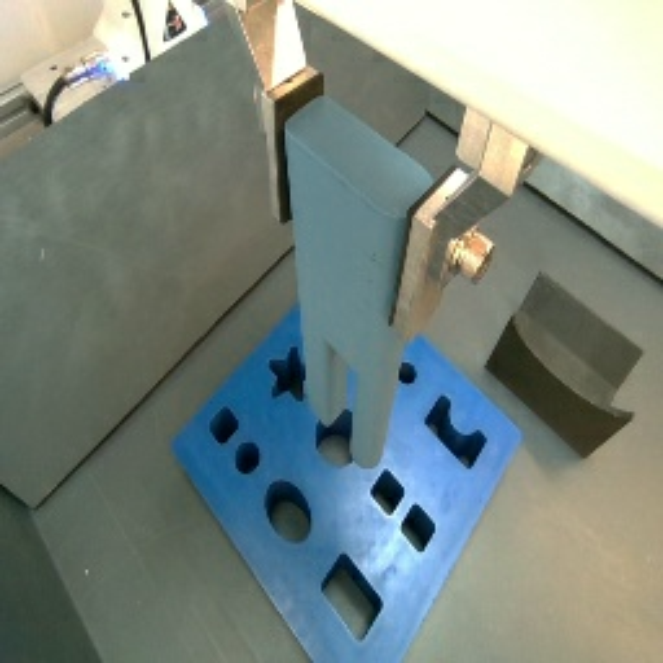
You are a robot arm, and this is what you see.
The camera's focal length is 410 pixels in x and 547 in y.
At which pixel can you see a blue board, and how far away, in centimetres? Answer "NOT_FOUND" if you can't see it.
x=286, y=508, 38.3 centimetres

